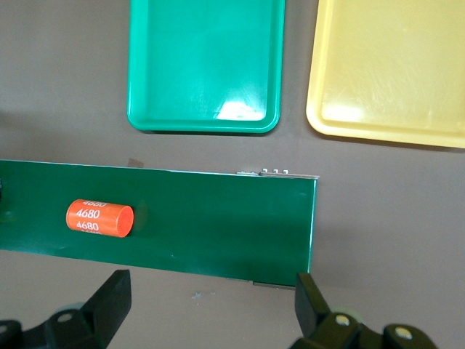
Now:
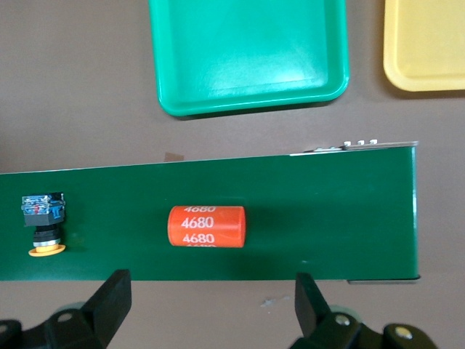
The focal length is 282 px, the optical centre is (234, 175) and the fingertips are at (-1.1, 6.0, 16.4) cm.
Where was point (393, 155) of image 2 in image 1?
[298, 185]
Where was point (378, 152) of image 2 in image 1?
[286, 180]
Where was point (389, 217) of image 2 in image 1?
[289, 235]
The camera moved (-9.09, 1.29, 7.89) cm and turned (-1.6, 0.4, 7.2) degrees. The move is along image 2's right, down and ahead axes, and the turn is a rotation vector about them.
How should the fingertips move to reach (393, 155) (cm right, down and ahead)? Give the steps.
Same point in image 1: (298, 185)
Lens distortion: small
With the camera's turn undone = (298, 185) rotated by (1.6, -0.4, -7.2) degrees = (296, 169)
Parallax in x = 296 - 393 = -97 px
Pixels from centre = 296 - 234 = 62 px
Depth = (focal length * move right - pixels from centre * move ahead) / parallax = (282 * (-9.09) - 62 * 7.89) / (-97) = (-2563.38 - 489.18) / (-97) = -3052.56 / (-97) = 31.5 cm
Right of the camera ≈ 18.0 cm
Down from the camera ≈ -2.2 cm
From the fingertips = (right, down, depth) - fingertips = (18.0, -2.2, 31.5) - (-1.1, 6.0, 16.4) = (19.1, -8.2, 15.1) cm
Between the fingers? no
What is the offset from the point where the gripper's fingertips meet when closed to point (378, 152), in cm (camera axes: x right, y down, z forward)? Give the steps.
Same point in image 1: (286, 180)
Lens distortion: small
With the camera's turn undone = (286, 180) rotated by (1.6, -0.4, -7.2) degrees = (284, 166)
Parallax in x = 284 - 378 = -94 px
Pixels from centre = 284 - 234 = 50 px
Depth = (focal length * move right - pixels from centre * move ahead) / parallax = (282 * (-9.09) - 50 * 7.89) / (-94) = (-2563.38 - 394.5) / (-94) = -2957.88 / (-94) = 31.5 cm
Right of the camera = (x - centre x) * depth / focal length = (378 - 234) * 31.5 / 282 = 16.1 cm
Down from the camera = (y - centre y) * depth / focal length = (152 - 175) * 31.5 / 282 = -2.6 cm
From the fingertips = (right, down, depth) - fingertips = (16.1, -2.6, 31.5) - (-1.1, 6.0, 16.4) = (17.2, -8.6, 15.1) cm
Between the fingers? no
